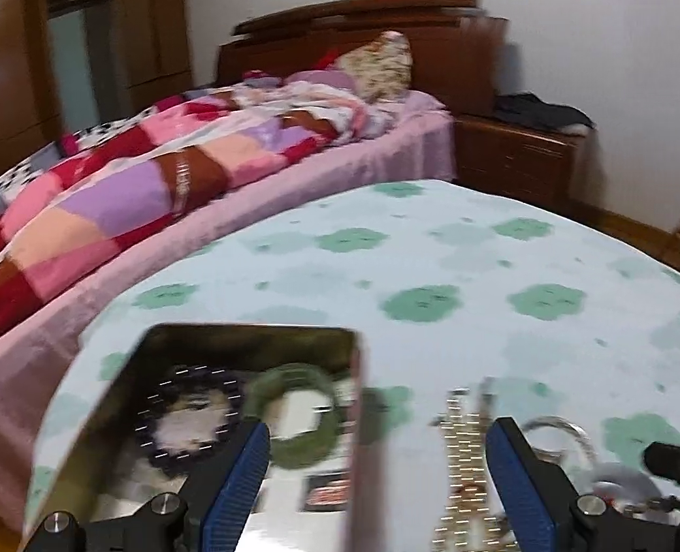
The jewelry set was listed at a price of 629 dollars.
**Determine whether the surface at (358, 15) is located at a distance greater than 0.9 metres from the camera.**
Yes.

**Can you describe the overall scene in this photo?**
A two-fingered gripper reaches over a table with a pale, green-patterned cover, where an open box and several pieces of jewelry are laid out. Behind the table is a bedroom with a wooden-headboard bed, a colorful patchwork-style quilt and a brown bedside cabinet.

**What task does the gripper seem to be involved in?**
It seems to be sorting or putting away jewelry, such as bracelets, using an open box on the table.

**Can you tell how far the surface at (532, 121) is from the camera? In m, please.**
1.404

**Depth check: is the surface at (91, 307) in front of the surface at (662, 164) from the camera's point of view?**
Yes.

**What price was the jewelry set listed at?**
The jewelry set was listed at 629 dollars.

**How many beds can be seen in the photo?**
There is one bed.

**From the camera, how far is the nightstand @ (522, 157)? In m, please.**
1.423

